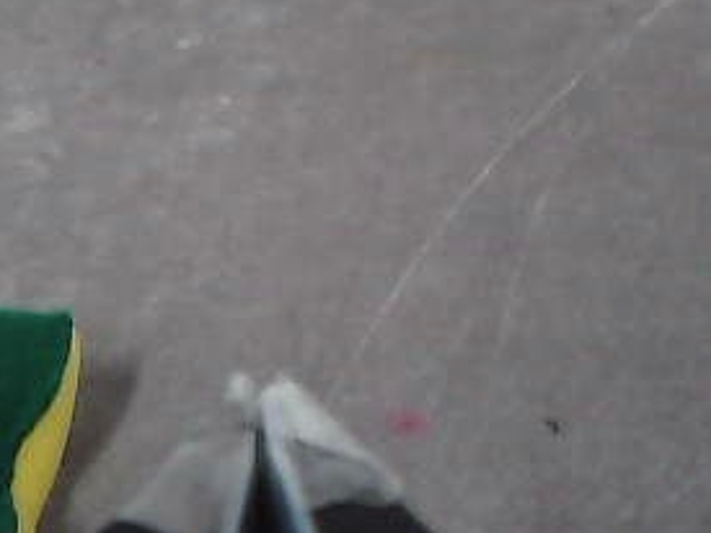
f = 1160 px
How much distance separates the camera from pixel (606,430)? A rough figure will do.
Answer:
31 centimetres.
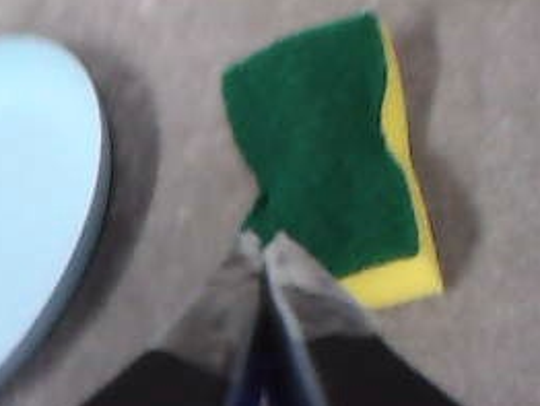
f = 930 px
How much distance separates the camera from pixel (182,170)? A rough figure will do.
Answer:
39 centimetres.
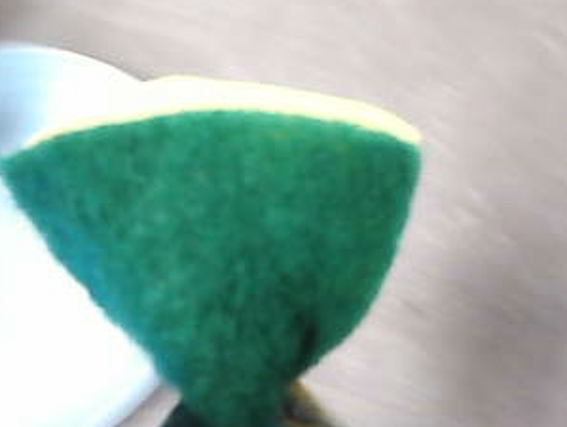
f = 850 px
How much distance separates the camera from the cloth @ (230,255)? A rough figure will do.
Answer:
10 centimetres.
